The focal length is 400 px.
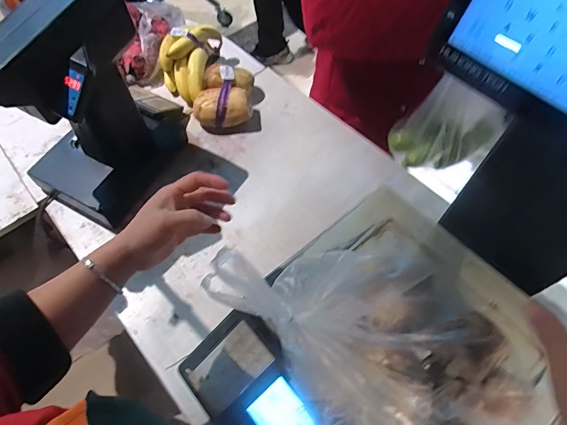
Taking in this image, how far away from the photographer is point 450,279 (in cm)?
56.6

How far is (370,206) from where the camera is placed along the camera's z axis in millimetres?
614

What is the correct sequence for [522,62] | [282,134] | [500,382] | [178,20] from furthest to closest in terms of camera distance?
1. [178,20]
2. [282,134]
3. [500,382]
4. [522,62]

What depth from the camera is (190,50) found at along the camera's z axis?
0.877 metres

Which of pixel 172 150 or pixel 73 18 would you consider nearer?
pixel 73 18

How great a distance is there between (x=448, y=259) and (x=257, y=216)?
0.353 m

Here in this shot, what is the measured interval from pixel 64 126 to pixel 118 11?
386 mm

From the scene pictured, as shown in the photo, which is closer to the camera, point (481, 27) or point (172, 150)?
point (481, 27)

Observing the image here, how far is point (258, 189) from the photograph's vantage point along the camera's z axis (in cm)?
81.4

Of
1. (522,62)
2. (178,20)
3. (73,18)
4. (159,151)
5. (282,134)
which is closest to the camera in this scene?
(522,62)

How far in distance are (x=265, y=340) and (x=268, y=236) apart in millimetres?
261

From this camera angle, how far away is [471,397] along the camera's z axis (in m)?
0.465

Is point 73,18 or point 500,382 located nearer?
point 500,382

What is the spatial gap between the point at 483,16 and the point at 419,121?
47.4cm

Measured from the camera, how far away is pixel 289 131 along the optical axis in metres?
0.890

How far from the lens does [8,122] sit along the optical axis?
872 mm

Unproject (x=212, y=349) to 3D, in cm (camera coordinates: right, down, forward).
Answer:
(-10.3, 20.0, 57.3)

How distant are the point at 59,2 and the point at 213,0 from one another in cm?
207.3

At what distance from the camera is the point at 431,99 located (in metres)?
0.836

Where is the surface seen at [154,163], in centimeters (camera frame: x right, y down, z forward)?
(-26.4, -9.9, 79.1)

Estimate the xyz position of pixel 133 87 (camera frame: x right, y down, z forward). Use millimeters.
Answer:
(-352, -294, 906)

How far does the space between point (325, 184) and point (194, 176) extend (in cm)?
41.7

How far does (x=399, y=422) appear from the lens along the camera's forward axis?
16.82 inches
